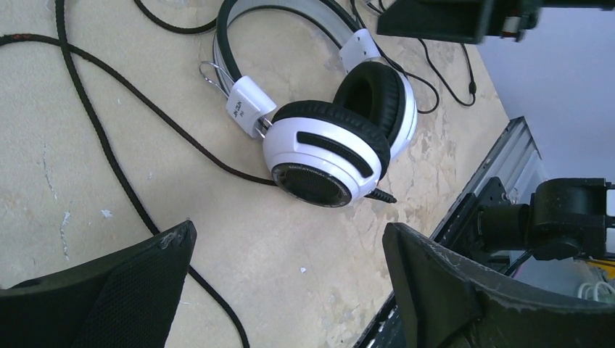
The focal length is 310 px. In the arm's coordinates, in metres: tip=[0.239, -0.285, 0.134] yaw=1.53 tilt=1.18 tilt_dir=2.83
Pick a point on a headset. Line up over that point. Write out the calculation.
Headset: pixel (333, 141)
Where the gripper would land: (216, 242)
Gap right in the image ~ 0.047 m
Gap up in the image ~ 0.065 m
Image right, in the arm's axes = (cos(yaw), sin(yaw)) = (cos(1.53), sin(1.53)) = (0.041, 0.999)
Image up, in the arm's axes = (-sin(yaw), cos(yaw)) = (-0.999, 0.041)
Move = gap right * image right + gap up * image up = 0.047 * (0.041, 0.999) + 0.065 * (-0.999, 0.041) = (-0.063, 0.050) m
Goal = tip + move = (0.239, -0.285) + (-0.063, 0.050) = (0.176, -0.235) m
Length of the move = sqrt((-0.063)**2 + 0.050**2) = 0.080 m
Already lined up (within 0.02 m)? 0.080 >= 0.02, so no
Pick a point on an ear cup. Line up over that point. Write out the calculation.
Ear cup: pixel (370, 94)
Where the gripper would land: (216, 242)
Gap right in the image ~ 0.101 m
Gap up in the image ~ 0.127 m
Image right, in the arm's axes = (cos(yaw), sin(yaw)) = (cos(1.53), sin(1.53)) = (0.041, 0.999)
Image up, in the arm's axes = (-sin(yaw), cos(yaw)) = (-0.999, 0.041)
Move = gap right * image right + gap up * image up = 0.101 * (0.041, 0.999) + 0.127 * (-0.999, 0.041) = (-0.123, 0.106) m
Goal = tip + move = (0.239, -0.285) + (-0.123, 0.106) = (0.116, -0.179) m
Length of the move = sqrt((-0.123)**2 + 0.106**2) = 0.162 m
Already lined up (within 0.02 m)? 0.162 >= 0.02, so no
